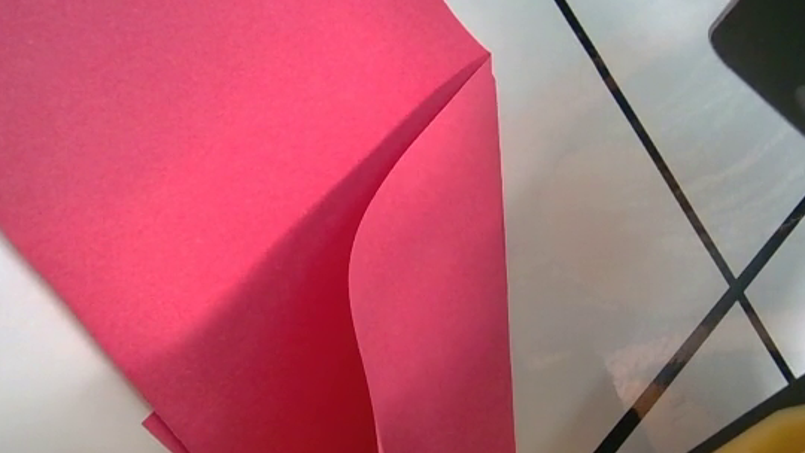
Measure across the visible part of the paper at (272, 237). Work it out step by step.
Physical span ≈ 8.5 cm
Opposite edges: (12, 241), (501, 235)
Apparent span = √((501 - 12)² + (241 - 235)²) = 489 px
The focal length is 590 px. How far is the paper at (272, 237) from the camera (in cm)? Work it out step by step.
Distance = focal length × physical span / apparent span = 590 × 8.5 / 489 = 10.3 cm
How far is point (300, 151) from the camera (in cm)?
10.4
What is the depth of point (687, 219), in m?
0.150
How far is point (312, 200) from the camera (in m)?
0.103
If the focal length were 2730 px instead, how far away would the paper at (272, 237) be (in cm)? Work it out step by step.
Distance = focal length × physical span / apparent span = 2730 × 8.5 / 489 = 47.5 cm
